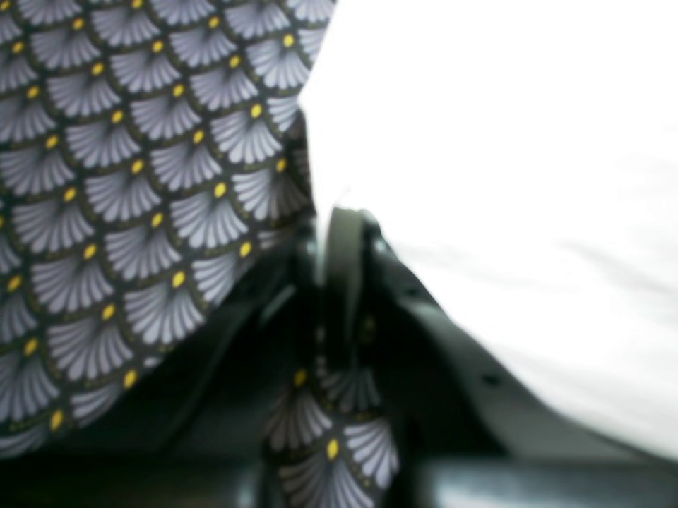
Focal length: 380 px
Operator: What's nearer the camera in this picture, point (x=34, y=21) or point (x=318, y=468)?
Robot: It looks like point (x=318, y=468) is nearer.
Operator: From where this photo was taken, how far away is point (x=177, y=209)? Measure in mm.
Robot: Somewhere near 155 millimetres.
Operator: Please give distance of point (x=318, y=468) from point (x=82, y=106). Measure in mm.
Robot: About 179 millimetres.
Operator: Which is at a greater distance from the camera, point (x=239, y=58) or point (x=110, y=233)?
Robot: My answer is point (x=239, y=58).
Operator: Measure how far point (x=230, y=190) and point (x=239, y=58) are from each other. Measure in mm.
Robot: roughly 66 millimetres
